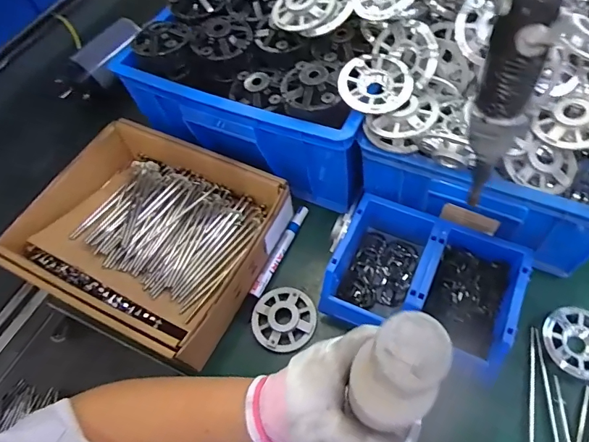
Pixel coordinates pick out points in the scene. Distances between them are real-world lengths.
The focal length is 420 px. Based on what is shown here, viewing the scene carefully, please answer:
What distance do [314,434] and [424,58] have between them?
38.5 cm

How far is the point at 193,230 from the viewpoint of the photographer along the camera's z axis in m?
0.586

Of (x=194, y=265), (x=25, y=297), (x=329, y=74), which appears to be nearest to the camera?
(x=329, y=74)

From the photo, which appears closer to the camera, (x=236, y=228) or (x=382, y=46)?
(x=382, y=46)

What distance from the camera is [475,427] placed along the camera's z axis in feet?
1.482

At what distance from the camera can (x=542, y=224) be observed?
0.459m

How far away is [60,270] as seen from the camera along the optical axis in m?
0.574

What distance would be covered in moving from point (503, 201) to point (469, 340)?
0.167 metres

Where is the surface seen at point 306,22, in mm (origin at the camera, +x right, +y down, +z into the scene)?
(15, -247, 520)

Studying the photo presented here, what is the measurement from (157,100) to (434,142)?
0.387 metres

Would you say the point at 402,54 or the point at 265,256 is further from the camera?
the point at 265,256

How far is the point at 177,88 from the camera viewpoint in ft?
1.830

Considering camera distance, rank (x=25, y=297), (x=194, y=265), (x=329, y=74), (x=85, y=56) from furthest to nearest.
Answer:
(x=85, y=56)
(x=25, y=297)
(x=194, y=265)
(x=329, y=74)

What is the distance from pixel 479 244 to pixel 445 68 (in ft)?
0.703

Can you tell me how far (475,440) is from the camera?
44.7 centimetres

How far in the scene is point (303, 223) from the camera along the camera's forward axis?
0.617 metres

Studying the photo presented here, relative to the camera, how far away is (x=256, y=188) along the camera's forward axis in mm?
600

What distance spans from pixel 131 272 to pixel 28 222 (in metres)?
0.159

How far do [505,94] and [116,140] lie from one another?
1.864 feet

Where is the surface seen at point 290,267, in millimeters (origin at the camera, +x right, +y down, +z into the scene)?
(-5, 64, 597)

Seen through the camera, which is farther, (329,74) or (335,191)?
(335,191)

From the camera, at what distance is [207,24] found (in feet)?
1.863

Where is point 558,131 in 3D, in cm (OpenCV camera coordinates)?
(27.6, -9.3, 41.7)
